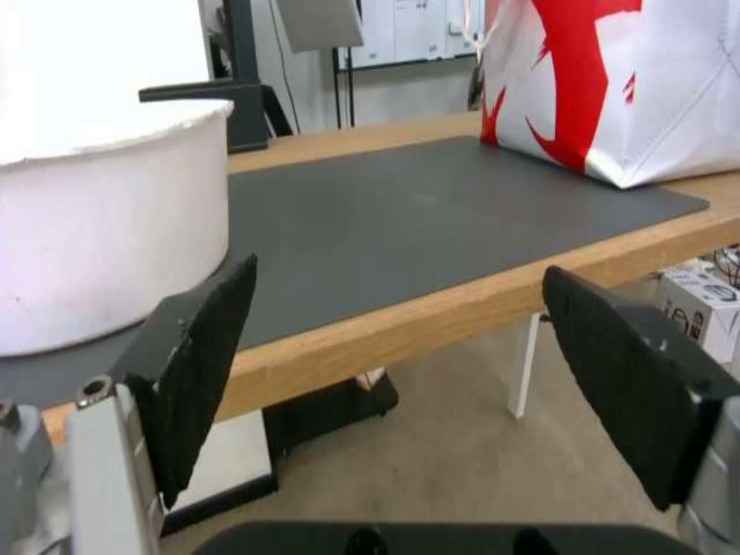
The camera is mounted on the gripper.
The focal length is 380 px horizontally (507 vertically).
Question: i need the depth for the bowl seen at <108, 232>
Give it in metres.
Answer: 0.210 metres.

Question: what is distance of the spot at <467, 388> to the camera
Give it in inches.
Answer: 54.0 inches.

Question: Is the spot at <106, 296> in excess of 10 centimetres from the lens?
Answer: Yes.

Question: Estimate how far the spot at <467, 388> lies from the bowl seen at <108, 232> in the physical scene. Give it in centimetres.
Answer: 130.8 centimetres.

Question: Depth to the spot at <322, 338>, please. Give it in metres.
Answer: 0.231 metres.

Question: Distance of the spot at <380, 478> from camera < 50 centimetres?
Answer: No.

